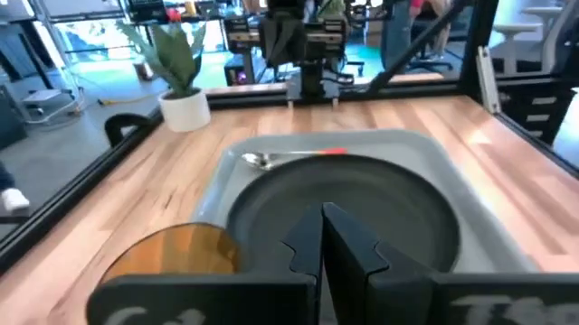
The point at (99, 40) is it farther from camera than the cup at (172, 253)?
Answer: Yes
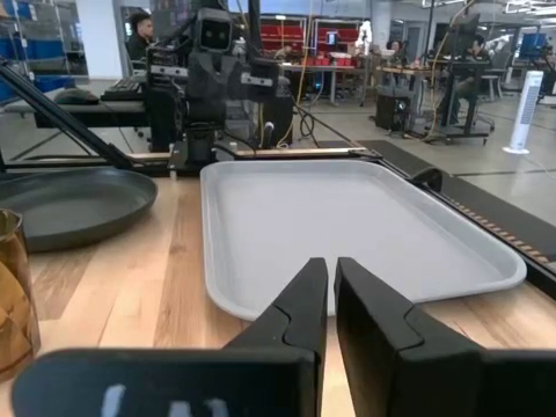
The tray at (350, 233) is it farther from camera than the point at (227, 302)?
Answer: Yes
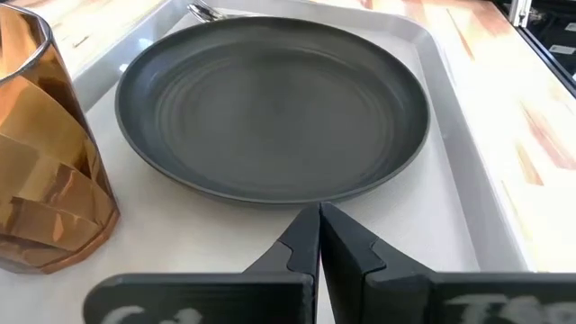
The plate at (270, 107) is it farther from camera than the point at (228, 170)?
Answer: Yes
